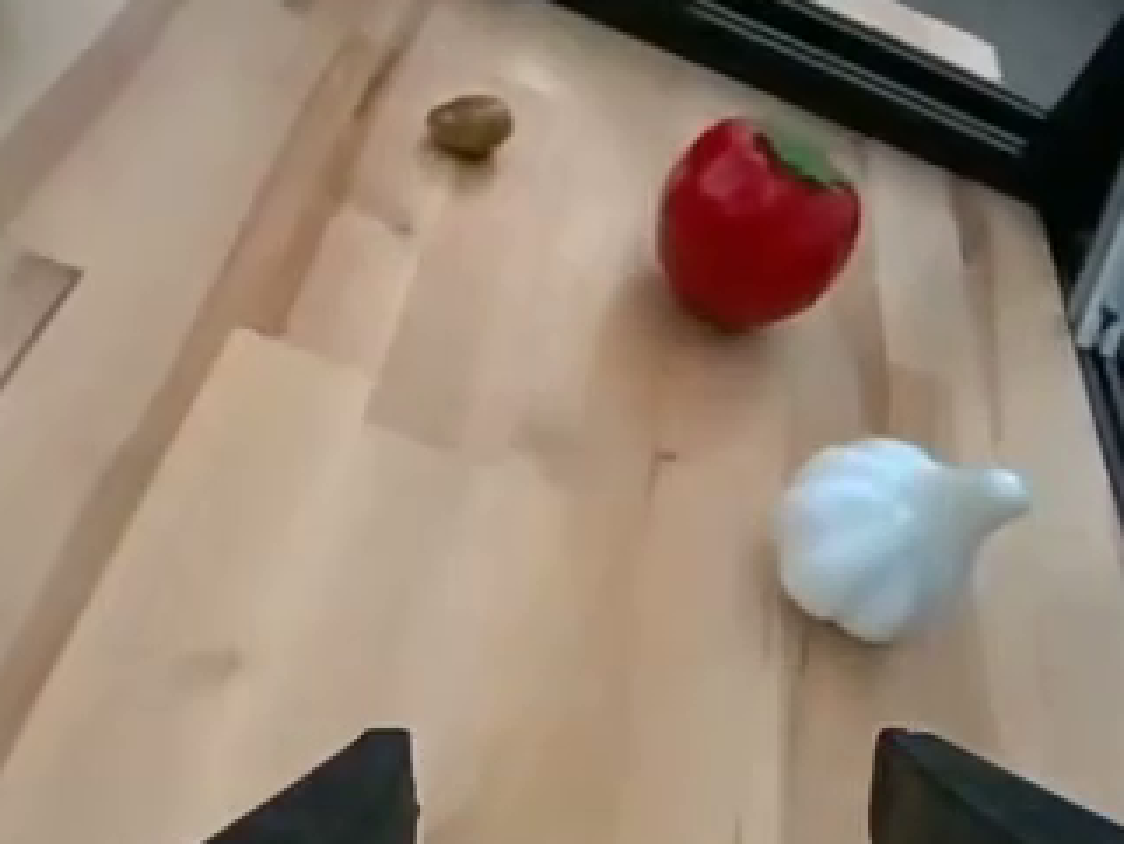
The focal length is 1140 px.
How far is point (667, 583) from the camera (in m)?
0.327
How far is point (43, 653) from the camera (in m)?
0.251
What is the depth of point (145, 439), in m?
0.296
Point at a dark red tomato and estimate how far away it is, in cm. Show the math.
Pixel: (758, 201)
Endpoints: (678, 296), (822, 153)
Size in pixels = √((822 - 678)² + (296 - 153)²) = 203 px
Real size ≈ 6.6 cm
Distance = focal length × real size / size in pixels = 1140 × 6.6 / 203 = 37.1 cm
